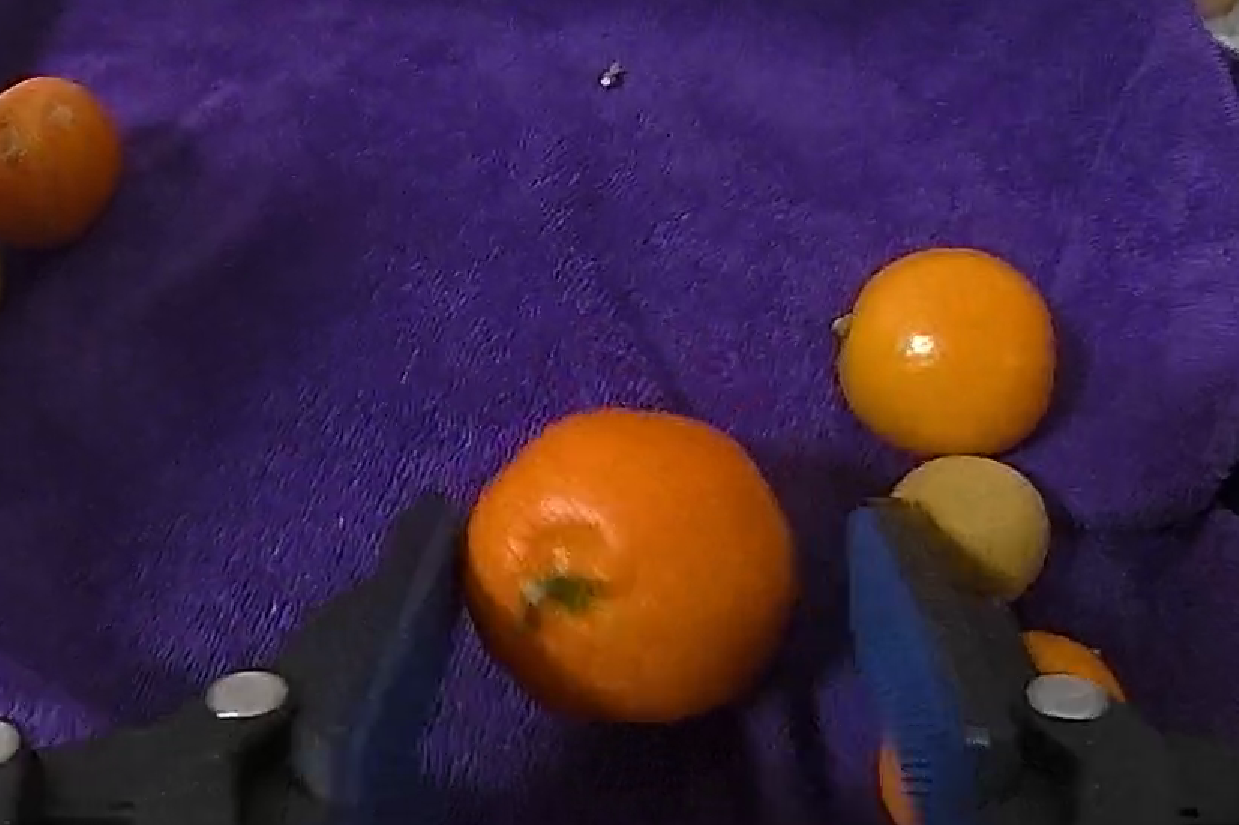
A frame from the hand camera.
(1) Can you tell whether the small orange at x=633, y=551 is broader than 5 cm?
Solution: No.
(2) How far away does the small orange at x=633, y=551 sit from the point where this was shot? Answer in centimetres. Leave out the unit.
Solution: 9.1
